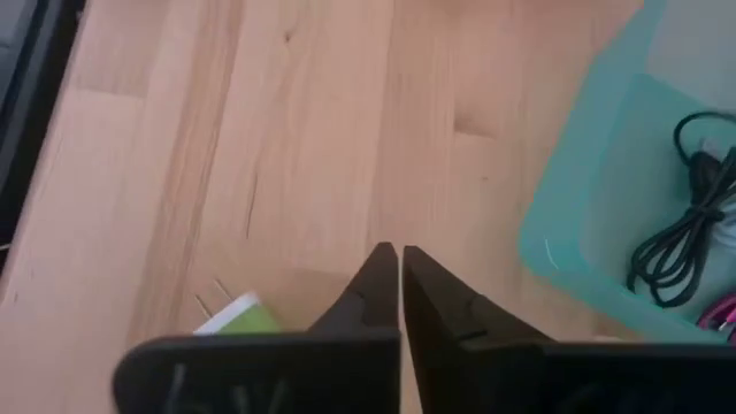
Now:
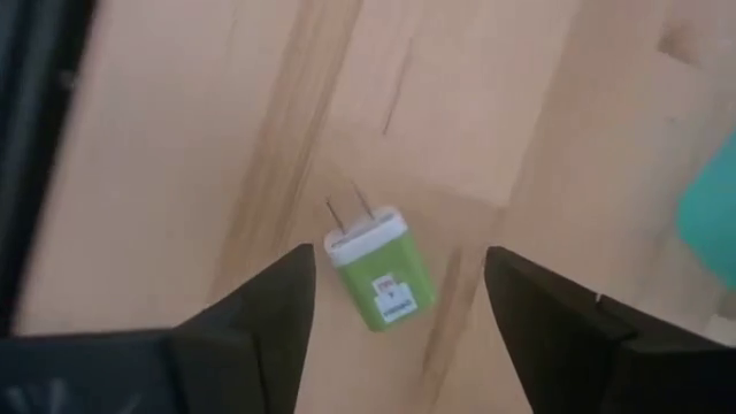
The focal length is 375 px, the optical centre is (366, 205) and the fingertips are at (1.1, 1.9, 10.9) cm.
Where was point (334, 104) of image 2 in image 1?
[203, 220]
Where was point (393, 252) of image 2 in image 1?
[235, 324]
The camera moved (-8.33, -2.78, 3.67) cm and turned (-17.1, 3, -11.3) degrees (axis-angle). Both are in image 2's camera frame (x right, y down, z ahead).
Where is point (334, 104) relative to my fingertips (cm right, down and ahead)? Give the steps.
Match in image 1: (203, 220)
Lens distortion: small
Corrected for the turn = (203, 220) rotated by (17.1, -3, 11.3) degrees = (182, 68)
Parallax in x = 182 − 334 = -152 px
Pixels from centre = 182 − 366 = -184 px
Depth = (focal length × move right − pixels from centre × move ahead) ÷ parallax = (375 × (-8.33) − (-184) × 3.67) ÷ (-152) = (-3123.75 − (-675.28)) ÷ (-152) = -2448.47 ÷ (-152) = 16.1 cm
Right of the camera = (x − centre x) × depth ÷ focal length = (334 − 366) × 16.1 ÷ 375 = -1.4 cm
Down from the camera = (y − centre y) × depth ÷ focal length = (104 − 205) × 16.1 ÷ 375 = -4.3 cm
From the fingertips = (right, down, depth) − fingertips = (-1.4, -4.3, 16.1) − (1.1, 1.9, 10.9) = (-2.5, -6.2, 5.2) cm
Would the fingertips close on that exact spot? no
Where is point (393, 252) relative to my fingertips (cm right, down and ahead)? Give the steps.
Match in image 1: (235, 324)
Lens distortion: small
Corrected for the turn = (235, 324) rotated by (17.1, -3, 11.3) degrees = (208, 181)
Parallax in x = 208 − 393 = -185 px
Pixels from centre = 208 − 366 = -158 px
Depth = (focal length × move right − pixels from centre × move ahead) ÷ parallax = (375 × (-8.33) − (-158) × 3.67) ÷ (-185) = (-3123.75 − (-579.86)) ÷ (-185) = -2543.89 ÷ (-185) = 13.8 cm
Right of the camera = (x − centre x) × depth ÷ focal length = (393 − 366) × 13.8 ÷ 375 = 1.0 cm
Down from the camera = (y − centre y) × depth ÷ focal length = (252 − 205) × 13.8 ÷ 375 = 1.7 cm
From the fingertips = (right, down, depth) − fingertips = (1.0, 1.7, 13.8) − (1.1, 1.9, 10.9) = (-0.1, -0.2, 2.9) cm
Would the fingertips close on that exact spot? no
